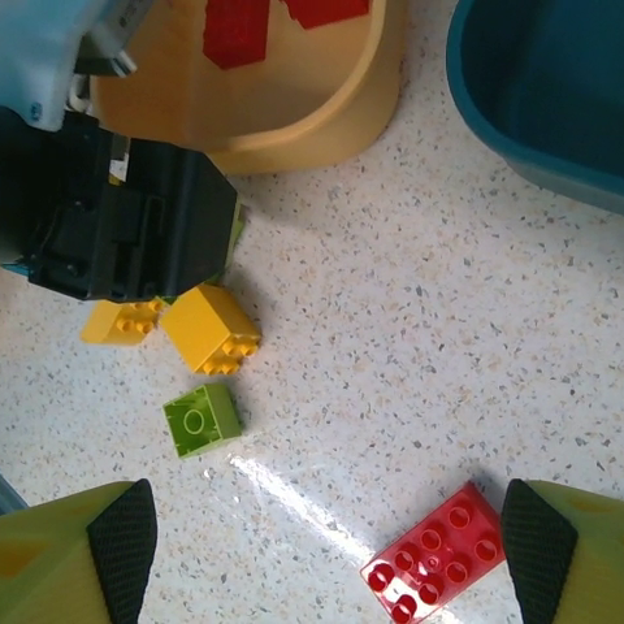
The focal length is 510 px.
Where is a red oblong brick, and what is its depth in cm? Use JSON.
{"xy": [436, 554], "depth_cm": 21.8}
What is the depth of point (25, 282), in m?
0.378
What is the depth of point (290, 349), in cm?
27.8
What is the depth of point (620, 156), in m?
0.216
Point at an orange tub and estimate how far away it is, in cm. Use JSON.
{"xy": [293, 111], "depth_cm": 28.7}
